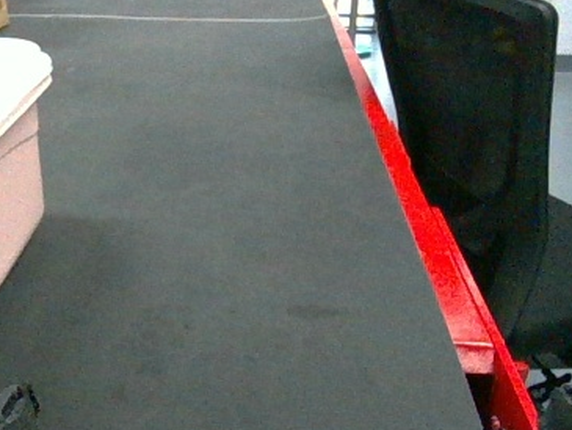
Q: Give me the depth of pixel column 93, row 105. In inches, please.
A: About 35.8 in.
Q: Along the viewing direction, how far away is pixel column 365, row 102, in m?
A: That's 0.966 m.
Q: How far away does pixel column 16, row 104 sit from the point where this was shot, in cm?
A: I'd say 44.6 cm.
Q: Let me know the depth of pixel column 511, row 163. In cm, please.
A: The depth is 96.7 cm.
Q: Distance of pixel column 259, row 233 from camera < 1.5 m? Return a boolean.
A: True
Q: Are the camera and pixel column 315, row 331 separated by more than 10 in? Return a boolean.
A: True
